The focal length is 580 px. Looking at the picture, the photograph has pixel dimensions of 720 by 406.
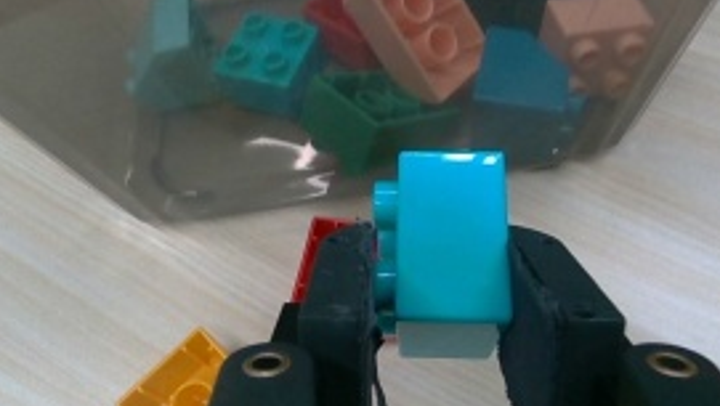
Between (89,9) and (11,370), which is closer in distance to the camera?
(89,9)

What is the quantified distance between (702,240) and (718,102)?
6.2 cm

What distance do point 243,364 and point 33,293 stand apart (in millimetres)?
176

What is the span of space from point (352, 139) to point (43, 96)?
0.265 ft

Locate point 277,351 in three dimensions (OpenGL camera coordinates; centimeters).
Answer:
(-1.0, -1.9, -7.2)

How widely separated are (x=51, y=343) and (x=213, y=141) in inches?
3.84

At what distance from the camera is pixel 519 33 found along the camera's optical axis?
14.2 centimetres

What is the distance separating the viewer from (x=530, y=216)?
202 mm

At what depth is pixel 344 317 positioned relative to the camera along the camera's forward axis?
0.07 meters

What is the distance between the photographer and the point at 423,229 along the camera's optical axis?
0.325 ft

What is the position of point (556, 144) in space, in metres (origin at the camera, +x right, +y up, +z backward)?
(0.067, 0.020, -0.195)

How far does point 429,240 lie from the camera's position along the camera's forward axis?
0.10 m

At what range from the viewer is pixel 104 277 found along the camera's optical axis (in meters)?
0.21

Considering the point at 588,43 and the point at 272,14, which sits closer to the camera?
the point at 272,14

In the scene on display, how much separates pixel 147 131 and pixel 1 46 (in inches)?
1.58

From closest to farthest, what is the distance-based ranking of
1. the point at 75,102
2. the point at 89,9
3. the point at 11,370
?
the point at 89,9 < the point at 75,102 < the point at 11,370

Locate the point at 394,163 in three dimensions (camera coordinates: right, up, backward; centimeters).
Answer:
(1.2, 1.3, -19.3)

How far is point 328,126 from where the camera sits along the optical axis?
16.8cm

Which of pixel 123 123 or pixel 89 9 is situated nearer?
pixel 89 9

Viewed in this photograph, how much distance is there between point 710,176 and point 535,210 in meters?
0.06

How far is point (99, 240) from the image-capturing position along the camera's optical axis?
219 mm

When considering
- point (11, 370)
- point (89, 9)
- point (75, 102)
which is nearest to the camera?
point (89, 9)

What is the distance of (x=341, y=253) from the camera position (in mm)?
92
